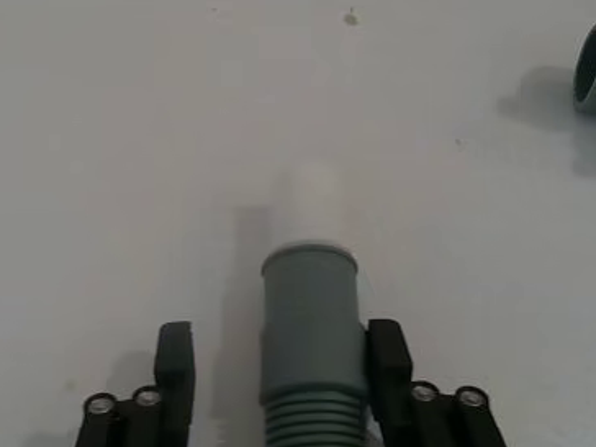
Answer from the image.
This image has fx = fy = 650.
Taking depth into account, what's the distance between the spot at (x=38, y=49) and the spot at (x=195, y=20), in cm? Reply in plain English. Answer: The real-world distance between the spot at (x=38, y=49) and the spot at (x=195, y=20) is approximately 6 cm.
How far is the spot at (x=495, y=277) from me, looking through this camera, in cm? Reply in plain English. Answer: The z-distance from the camera to the spot at (x=495, y=277) is 18 cm.
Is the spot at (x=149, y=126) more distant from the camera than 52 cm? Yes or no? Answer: No
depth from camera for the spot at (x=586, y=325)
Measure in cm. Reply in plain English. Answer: Relative to the camera, the spot at (x=586, y=325) sits at a depth of 18 cm.
